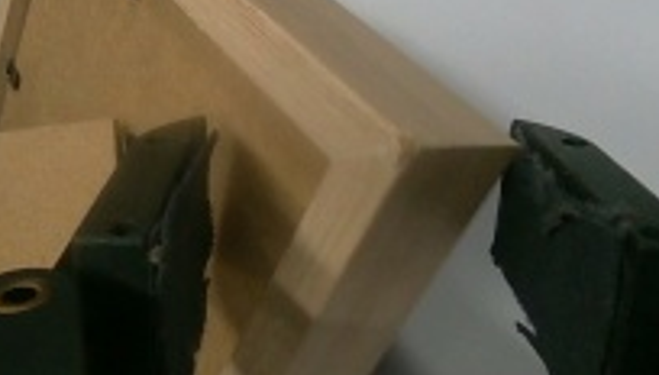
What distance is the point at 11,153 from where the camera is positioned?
111mm

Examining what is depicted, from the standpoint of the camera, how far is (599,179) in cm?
8.4

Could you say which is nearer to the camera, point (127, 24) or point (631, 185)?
point (631, 185)

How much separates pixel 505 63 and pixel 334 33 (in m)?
0.112

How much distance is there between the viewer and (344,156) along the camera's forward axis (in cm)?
7.9

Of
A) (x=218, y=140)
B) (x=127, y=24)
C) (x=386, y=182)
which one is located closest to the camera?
(x=386, y=182)

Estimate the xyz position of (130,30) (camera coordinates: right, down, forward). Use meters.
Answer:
(-0.037, -0.029, 0.128)

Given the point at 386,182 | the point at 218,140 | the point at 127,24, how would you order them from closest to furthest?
the point at 386,182 < the point at 218,140 < the point at 127,24

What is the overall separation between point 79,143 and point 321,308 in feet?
0.169

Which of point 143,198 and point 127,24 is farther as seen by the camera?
point 127,24

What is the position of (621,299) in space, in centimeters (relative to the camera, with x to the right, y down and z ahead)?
(3.0, 1.1, 7.4)

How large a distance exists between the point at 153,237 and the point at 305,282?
1.9cm

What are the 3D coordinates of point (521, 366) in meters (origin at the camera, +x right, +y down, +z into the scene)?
(0.041, 0.038, 0.156)

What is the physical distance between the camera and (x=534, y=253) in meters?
0.090

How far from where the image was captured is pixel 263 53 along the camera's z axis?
0.287ft

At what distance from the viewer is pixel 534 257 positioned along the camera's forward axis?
0.090 meters

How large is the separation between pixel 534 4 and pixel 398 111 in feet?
0.454

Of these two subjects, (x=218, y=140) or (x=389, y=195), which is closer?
(x=389, y=195)

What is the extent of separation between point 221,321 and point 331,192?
3.3cm

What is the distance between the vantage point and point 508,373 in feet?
0.511

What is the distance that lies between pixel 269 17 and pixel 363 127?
21 mm

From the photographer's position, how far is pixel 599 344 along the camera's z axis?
0.077m

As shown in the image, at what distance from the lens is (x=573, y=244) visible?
3.18 inches
